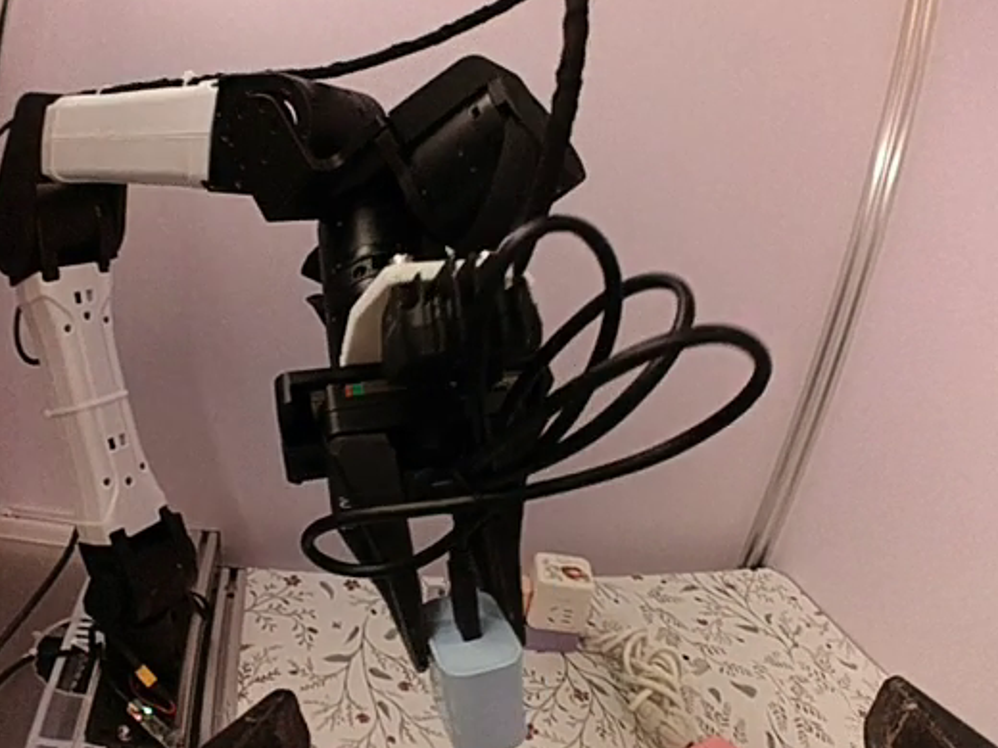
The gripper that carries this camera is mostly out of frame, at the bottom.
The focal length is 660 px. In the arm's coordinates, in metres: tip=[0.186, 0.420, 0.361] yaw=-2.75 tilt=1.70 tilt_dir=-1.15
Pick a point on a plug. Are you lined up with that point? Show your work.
Plug: pixel (476, 687)
Where the gripper would land, going straight down: below the picture
Offset right in the picture: about -0.018 m
Offset up in the picture: about 0.082 m
Picture right, in the arm's axes = (cos(yaw), sin(yaw)) = (cos(-2.75), sin(-2.75)) = (-0.924, -0.382)
Picture up, in the arm's axes = (-sin(yaw), cos(yaw)) = (0.382, -0.924)
Move = offset right * picture right + offset up * picture up = -0.018 * (-0.924, -0.382) + 0.082 * (0.382, -0.924) = (0.048, -0.069) m
Goal = tip + move = (0.186, 0.420) + (0.048, -0.069) = (0.234, 0.351) m
Length of the move = sqrt(0.048^2 + (-0.069)^2) = 0.084 m
Lined up (within 0.02 m)? 0.084 >= 0.02, so no
